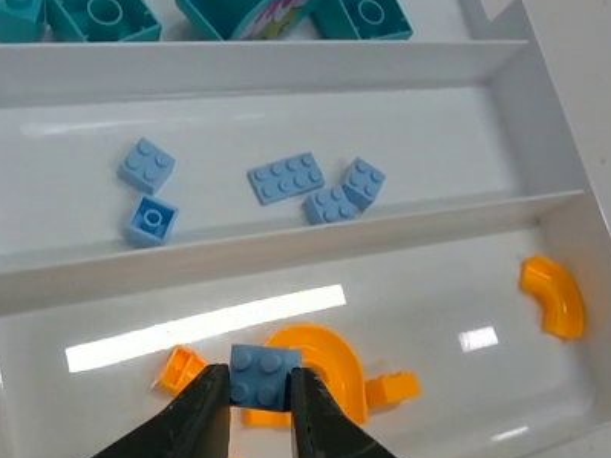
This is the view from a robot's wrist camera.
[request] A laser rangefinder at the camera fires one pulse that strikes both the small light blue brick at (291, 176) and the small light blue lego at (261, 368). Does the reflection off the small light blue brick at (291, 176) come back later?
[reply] yes
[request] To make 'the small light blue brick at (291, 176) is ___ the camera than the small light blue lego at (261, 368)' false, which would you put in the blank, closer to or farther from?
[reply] closer to
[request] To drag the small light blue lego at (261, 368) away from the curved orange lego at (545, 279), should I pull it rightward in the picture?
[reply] no
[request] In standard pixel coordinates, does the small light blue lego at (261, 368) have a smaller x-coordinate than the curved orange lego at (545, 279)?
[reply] yes
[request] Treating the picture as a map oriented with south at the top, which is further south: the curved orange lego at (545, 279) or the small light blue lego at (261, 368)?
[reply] the curved orange lego
